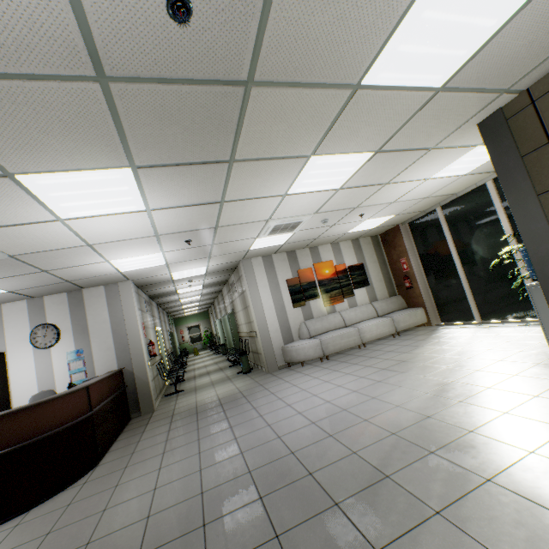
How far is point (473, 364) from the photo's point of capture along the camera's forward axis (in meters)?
4.29

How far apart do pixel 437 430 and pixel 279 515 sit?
69.2 inches

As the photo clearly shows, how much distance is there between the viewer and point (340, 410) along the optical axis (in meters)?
3.88

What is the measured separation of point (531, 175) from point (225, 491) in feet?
15.9

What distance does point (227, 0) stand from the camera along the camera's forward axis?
5.05 feet

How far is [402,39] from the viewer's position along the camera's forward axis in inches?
81.9

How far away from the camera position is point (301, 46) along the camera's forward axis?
1.92m

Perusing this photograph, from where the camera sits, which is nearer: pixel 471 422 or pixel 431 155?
pixel 471 422

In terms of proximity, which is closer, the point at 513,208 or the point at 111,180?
the point at 111,180

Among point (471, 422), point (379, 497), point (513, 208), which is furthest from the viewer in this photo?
point (513, 208)

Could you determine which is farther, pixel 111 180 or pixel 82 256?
pixel 82 256

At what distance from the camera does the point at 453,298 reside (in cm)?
768

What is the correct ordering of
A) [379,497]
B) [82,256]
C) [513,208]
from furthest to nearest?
1. [82,256]
2. [513,208]
3. [379,497]

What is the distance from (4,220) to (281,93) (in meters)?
3.29

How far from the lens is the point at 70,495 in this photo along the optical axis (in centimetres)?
343

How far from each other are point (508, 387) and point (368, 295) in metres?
5.79

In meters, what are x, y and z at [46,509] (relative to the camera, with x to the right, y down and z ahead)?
(-2.69, 2.77, 3.24)

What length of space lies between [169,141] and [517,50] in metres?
3.28

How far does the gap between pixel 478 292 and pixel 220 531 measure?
7573 millimetres

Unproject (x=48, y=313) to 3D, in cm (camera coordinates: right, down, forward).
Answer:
(-532, 92, 646)

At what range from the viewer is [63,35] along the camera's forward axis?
1504 millimetres

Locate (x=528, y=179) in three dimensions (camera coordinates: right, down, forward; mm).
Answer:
(3017, -1124, 3256)

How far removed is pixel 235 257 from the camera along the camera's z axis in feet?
24.8
